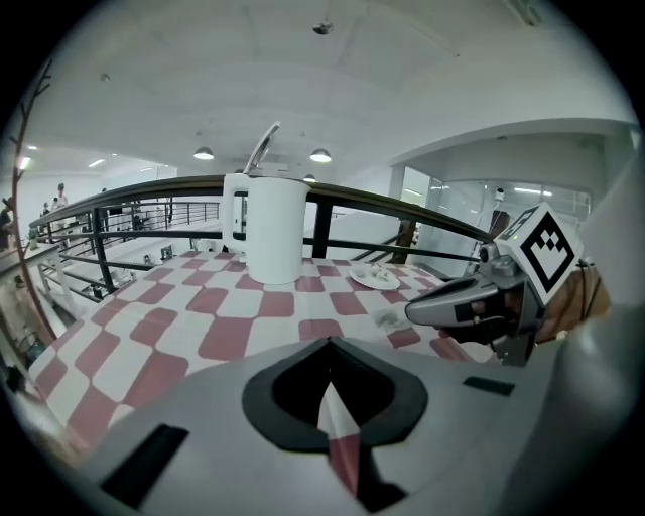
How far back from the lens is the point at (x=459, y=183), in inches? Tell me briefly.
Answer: 108.9 inches.
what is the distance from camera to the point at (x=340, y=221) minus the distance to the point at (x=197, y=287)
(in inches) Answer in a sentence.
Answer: The gap is 76.0 inches.
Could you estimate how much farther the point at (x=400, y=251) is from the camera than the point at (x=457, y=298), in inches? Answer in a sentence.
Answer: The point at (x=400, y=251) is 24.7 inches farther back.
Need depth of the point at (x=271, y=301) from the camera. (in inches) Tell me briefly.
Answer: Roughly 11.0 inches.
